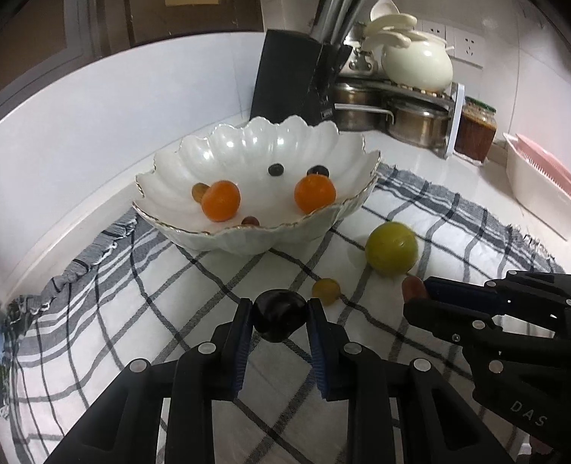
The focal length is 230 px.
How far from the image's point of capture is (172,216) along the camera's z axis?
24.2 centimetres

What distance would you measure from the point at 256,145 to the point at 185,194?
0.14m

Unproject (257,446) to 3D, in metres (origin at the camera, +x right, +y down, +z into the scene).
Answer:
(-0.017, 0.138, 0.102)

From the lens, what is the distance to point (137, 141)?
0.953ft

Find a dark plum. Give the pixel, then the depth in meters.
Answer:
[278, 319], 0.105 meters

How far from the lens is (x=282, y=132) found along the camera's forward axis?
0.35 m

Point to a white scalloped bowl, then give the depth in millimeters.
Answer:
[206, 233], 164 millimeters

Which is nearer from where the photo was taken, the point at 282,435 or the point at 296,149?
the point at 282,435

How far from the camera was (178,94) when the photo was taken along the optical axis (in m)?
0.31

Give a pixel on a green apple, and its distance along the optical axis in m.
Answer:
(391,249), 0.175 m

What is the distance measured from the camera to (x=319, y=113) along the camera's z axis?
13.91 inches

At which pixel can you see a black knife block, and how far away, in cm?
(292, 82), 31.8 cm

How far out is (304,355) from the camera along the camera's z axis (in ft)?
0.50

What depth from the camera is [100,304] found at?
0.608 feet

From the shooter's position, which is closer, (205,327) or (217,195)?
(205,327)

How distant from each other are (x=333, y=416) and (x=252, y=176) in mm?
304

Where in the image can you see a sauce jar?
(474, 128)

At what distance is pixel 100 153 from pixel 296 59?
323 mm

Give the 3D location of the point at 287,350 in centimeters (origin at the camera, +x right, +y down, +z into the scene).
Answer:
(0.2, 8.7, 15.7)

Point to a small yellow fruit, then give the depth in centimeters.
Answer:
(325, 289), 17.6 centimeters

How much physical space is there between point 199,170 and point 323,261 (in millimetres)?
227

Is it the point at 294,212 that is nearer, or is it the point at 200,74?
the point at 294,212

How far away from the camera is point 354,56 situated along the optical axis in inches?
14.82
